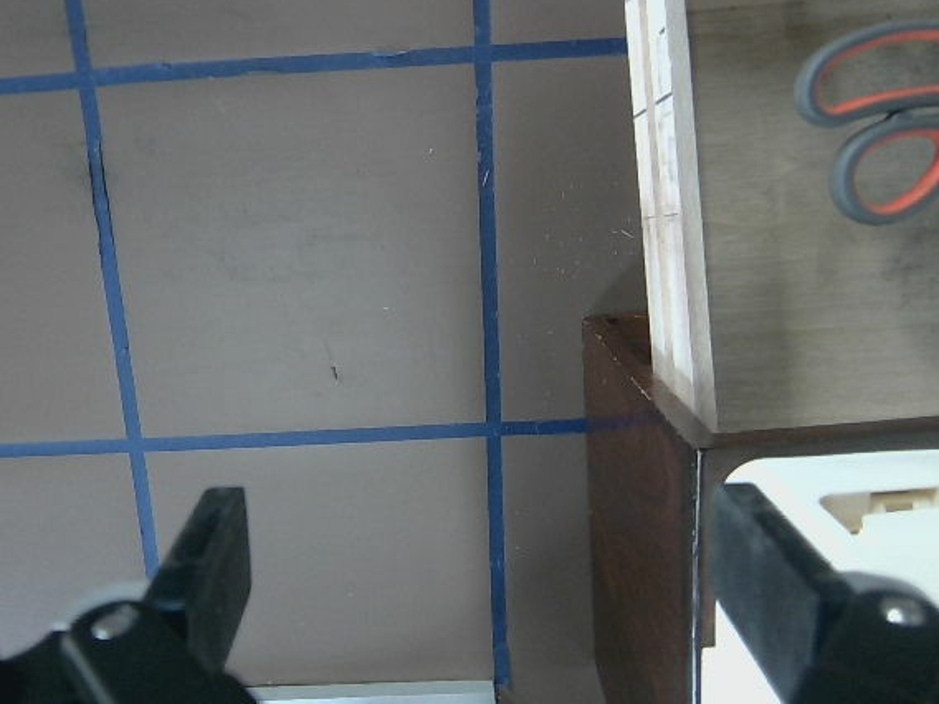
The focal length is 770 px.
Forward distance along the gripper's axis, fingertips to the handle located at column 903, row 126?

It's 21.8 centimeters.

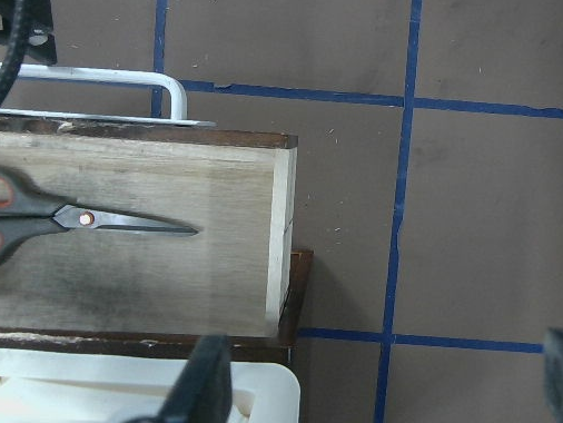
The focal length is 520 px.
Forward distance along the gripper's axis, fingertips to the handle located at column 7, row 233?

It's 16.3 centimeters.

